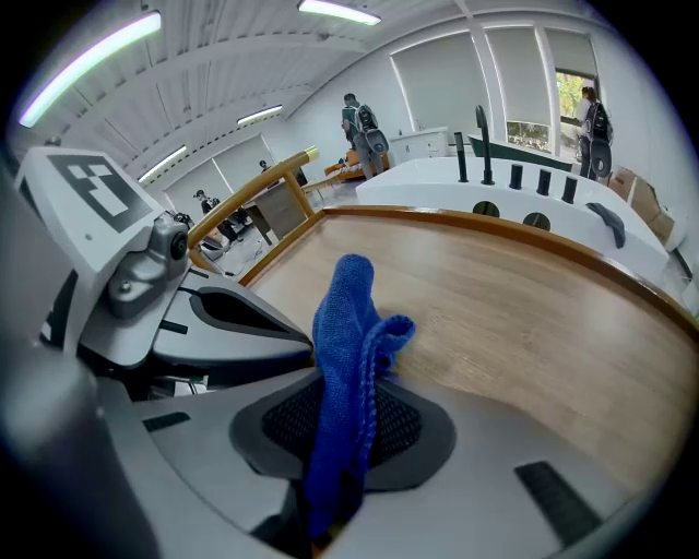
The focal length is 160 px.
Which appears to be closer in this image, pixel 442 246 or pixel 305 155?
pixel 442 246

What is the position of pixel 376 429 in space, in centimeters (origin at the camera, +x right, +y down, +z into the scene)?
(1.6, 7.5, 7.2)

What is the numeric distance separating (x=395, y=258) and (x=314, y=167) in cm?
588.7

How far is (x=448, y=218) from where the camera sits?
16.5 cm

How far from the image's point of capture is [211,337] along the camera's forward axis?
68 millimetres

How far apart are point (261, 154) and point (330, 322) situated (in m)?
6.13

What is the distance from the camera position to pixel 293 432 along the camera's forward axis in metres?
0.06

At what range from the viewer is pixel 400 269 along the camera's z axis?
158 millimetres

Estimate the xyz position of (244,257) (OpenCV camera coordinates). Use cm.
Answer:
(-176.9, -55.2, 259.8)

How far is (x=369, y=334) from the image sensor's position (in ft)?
0.31

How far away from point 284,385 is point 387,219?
0.23 m

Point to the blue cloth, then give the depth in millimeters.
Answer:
(346, 328), 98 millimeters

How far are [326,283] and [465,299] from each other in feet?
0.46

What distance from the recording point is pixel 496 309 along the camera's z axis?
0.311 feet

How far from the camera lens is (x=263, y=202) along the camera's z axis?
5.127 feet

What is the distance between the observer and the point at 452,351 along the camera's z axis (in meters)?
0.09

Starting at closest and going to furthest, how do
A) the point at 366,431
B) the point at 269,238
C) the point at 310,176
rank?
the point at 366,431, the point at 269,238, the point at 310,176

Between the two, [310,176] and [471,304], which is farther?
[310,176]
